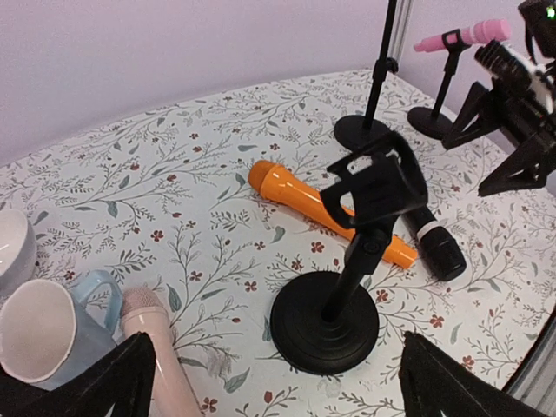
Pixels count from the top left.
Are the camera and the spot at pixel 154,250 separated by more than 0.2 m? Write 1 for yes and 0 for no.
1

Are the camera and the spot at pixel 286,147 separated by more than 0.9 m? Write 1 for yes and 0 for no.
0

Are the camera and the spot at pixel 196,281 separated by more than 0.5 m? Write 1 for yes and 0 for no.
0

Are the camera and the spot at pixel 57,68 separated by more than 0.29 m? Write 1 for yes and 0 for no.
1

Are the camera and the spot at pixel 340,384 separated by more than 0.4 m? Write 1 for yes and 0 for no.
0

Are the camera and the spot at pixel 391,393 separated by more than 0.45 m? Write 1 for yes and 0 for no.
0

